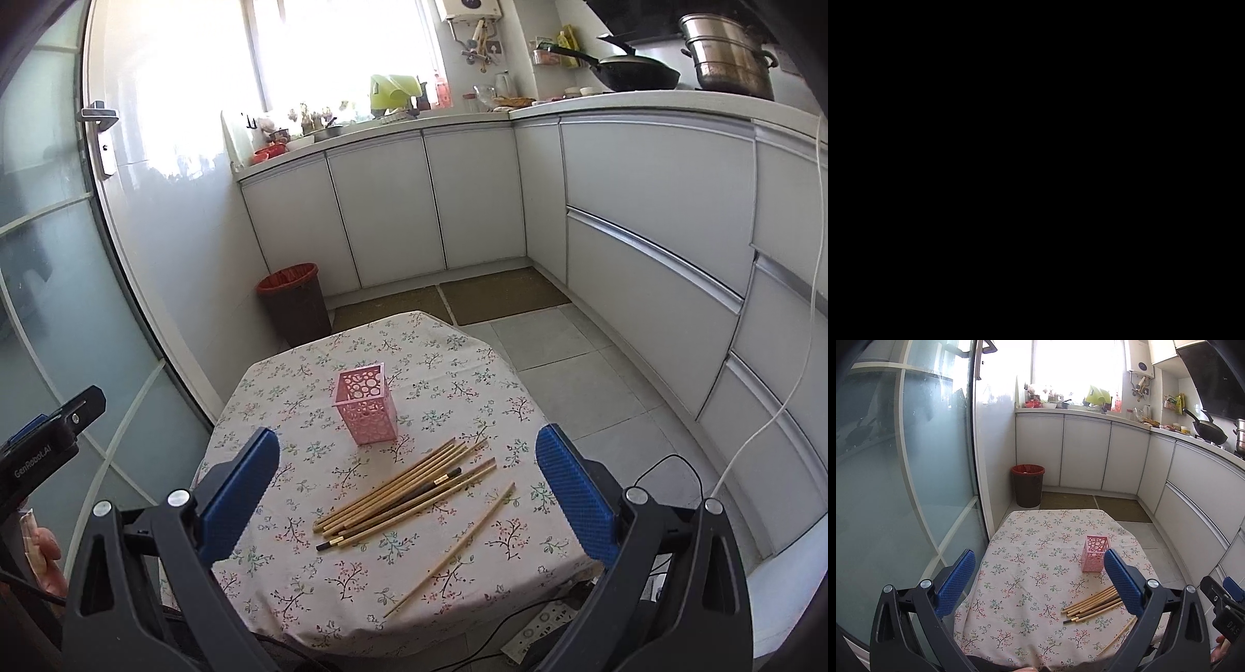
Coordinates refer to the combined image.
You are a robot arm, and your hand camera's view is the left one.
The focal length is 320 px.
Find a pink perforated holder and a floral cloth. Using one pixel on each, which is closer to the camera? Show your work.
Pink perforated holder: at (366, 404), depth: about 43.7 cm
Floral cloth: at (321, 580), depth: about 30.1 cm
Compare the depths: 30.1 < 43.7
Closer to the camera: floral cloth
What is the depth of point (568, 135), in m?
0.740
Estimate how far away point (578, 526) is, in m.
0.072
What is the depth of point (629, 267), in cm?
68.9
